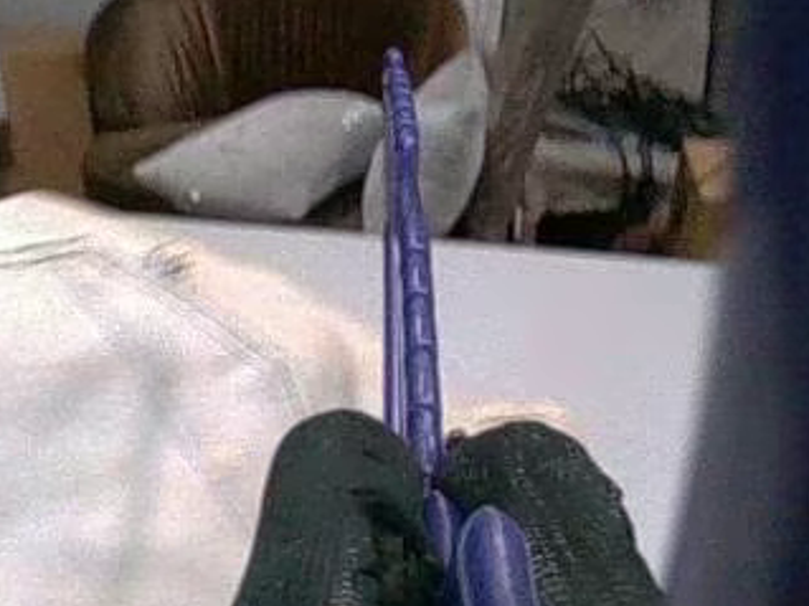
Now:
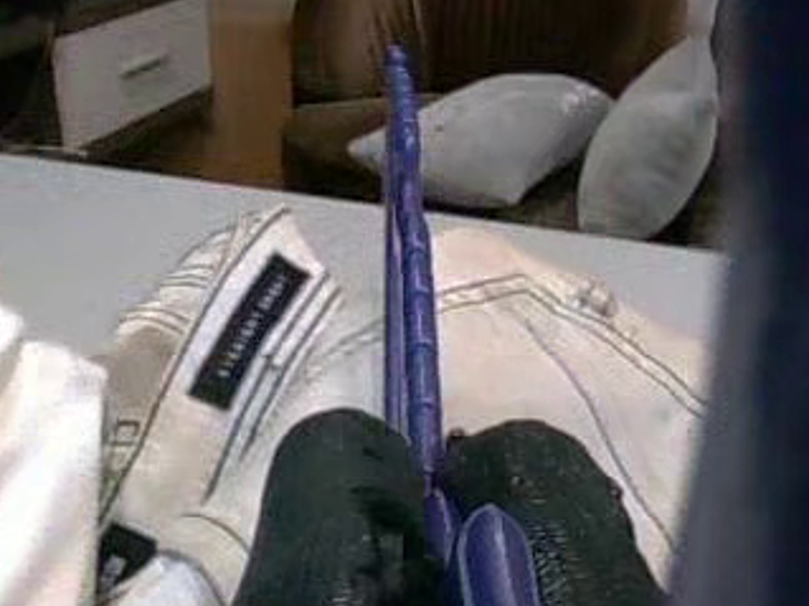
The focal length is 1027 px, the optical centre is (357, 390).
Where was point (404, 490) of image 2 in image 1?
on the gripper
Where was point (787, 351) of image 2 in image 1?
on the gripper
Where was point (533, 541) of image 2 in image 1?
on the gripper
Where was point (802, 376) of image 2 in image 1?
on the gripper
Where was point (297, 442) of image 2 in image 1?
on the gripper
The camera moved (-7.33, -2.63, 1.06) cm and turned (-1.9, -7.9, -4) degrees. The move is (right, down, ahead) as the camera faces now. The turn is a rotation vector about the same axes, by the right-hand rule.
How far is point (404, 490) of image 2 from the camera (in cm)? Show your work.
Match in image 1: it moves with the camera, so can't triangulate
Depth by eye: about 8.2 cm
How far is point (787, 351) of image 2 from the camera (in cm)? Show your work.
Match in image 1: it moves with the camera, so can't triangulate
Depth by eye: about 5.7 cm
